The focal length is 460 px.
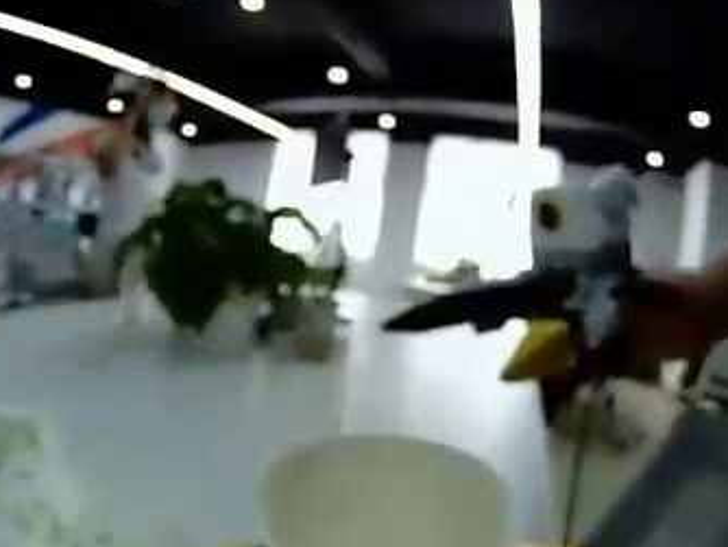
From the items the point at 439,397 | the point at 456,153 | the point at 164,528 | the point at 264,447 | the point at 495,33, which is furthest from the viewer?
the point at 456,153

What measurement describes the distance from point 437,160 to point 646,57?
296.1 cm

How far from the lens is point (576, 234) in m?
0.33

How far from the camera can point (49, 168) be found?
3.91m

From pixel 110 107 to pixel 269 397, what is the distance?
5919mm

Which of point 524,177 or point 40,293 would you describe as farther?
point 524,177

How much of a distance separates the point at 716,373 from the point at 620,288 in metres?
2.79

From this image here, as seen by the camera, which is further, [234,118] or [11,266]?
[234,118]

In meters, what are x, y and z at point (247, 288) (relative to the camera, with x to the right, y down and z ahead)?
(-0.198, 0.023, 0.776)

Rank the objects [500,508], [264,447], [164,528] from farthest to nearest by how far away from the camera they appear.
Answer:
[264,447] → [164,528] → [500,508]

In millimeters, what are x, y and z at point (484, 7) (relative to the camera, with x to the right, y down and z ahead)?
(859, -1993, 2939)

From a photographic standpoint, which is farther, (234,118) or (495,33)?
(234,118)

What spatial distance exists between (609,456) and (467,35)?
328.9cm

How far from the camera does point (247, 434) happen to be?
1.517 feet

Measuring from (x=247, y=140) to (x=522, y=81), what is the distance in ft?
12.44

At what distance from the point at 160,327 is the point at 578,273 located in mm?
856

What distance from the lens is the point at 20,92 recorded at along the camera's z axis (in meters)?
3.94

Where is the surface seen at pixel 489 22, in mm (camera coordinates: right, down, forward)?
(946, -1992, 3160)

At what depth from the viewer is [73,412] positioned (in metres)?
0.44

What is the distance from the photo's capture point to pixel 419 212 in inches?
219.06

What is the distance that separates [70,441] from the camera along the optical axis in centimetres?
37.3

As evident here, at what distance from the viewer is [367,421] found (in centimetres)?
54.7

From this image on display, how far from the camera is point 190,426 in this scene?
464 millimetres
